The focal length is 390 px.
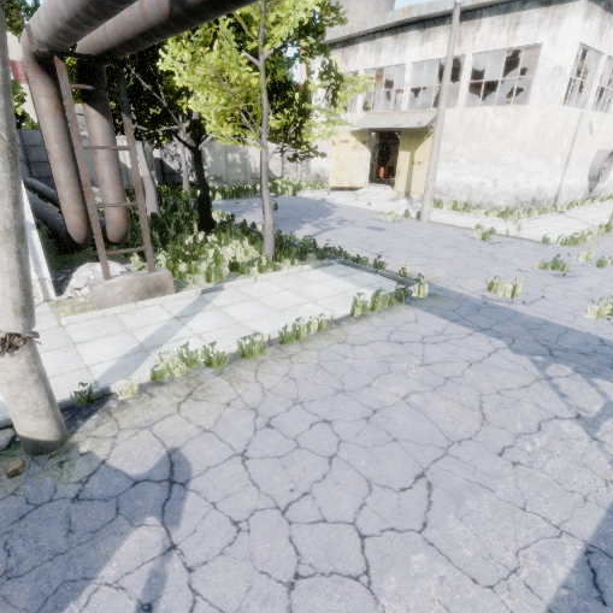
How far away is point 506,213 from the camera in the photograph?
70.2 feet

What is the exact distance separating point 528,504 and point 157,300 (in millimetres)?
8056

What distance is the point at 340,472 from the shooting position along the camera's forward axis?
4437 mm

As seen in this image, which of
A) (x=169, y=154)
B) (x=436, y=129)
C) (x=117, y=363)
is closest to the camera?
(x=117, y=363)

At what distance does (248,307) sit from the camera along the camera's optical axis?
9.02 meters

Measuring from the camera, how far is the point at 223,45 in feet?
30.1

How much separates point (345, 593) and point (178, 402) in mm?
3476

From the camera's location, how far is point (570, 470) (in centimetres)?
454

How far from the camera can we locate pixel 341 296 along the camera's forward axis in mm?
9791

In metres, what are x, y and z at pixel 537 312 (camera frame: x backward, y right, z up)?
(-9.12, 5.48, -0.17)

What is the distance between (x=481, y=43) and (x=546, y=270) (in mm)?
16193

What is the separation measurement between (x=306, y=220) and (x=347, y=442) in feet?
50.7

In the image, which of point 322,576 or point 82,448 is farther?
point 82,448

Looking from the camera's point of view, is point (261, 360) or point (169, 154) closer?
point (261, 360)

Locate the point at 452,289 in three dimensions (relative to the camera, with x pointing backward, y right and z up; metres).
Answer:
(-10.47, 3.95, 0.42)

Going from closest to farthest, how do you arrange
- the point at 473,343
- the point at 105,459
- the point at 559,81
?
the point at 105,459
the point at 473,343
the point at 559,81

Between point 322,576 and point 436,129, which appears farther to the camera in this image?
point 436,129

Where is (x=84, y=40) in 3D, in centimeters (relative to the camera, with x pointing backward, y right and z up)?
(-795, -431, 514)

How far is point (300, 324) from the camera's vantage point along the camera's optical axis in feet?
24.6

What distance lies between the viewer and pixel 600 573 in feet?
11.1

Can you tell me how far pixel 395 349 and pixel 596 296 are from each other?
265 inches

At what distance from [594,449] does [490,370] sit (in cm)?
200

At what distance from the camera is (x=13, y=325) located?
4030mm
